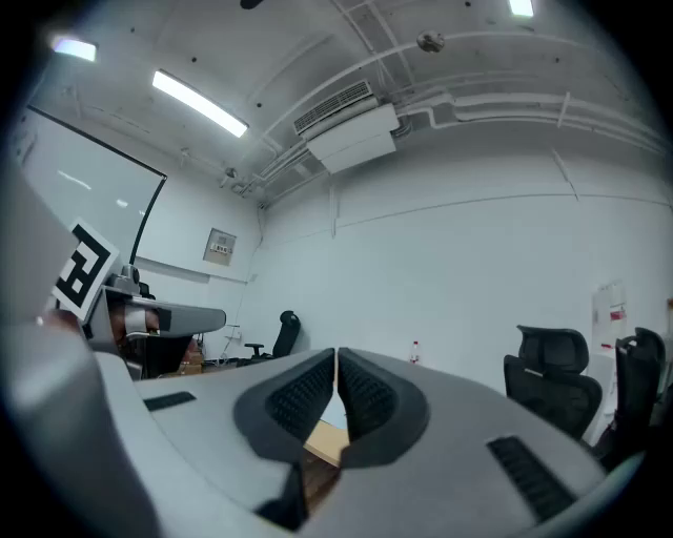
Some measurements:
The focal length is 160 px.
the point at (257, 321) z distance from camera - 7.4 ft
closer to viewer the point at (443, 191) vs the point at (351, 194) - the point at (443, 191)
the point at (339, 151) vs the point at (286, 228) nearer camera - the point at (339, 151)
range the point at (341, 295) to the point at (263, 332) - 4.6 ft
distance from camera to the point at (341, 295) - 5.1 ft
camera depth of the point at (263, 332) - 6.9 ft
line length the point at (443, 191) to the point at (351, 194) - 3.4 ft
